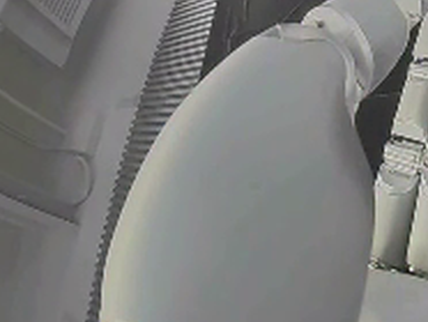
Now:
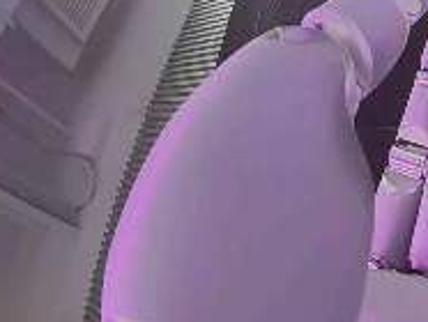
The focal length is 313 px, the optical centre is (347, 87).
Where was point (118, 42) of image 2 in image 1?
[106, 35]
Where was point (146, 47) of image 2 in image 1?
[134, 37]
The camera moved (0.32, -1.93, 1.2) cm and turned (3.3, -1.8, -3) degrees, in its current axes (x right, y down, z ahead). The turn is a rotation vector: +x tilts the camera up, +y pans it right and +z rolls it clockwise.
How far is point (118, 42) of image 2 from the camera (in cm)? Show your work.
Same point in image 1: (106, 35)
Lens distortion: too large to triangulate
Estimated depth ≈ 172.4 cm
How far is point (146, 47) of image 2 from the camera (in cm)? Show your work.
Same point in image 1: (134, 37)
Lens distortion: too large to triangulate
Estimated depth ≈ 186.8 cm
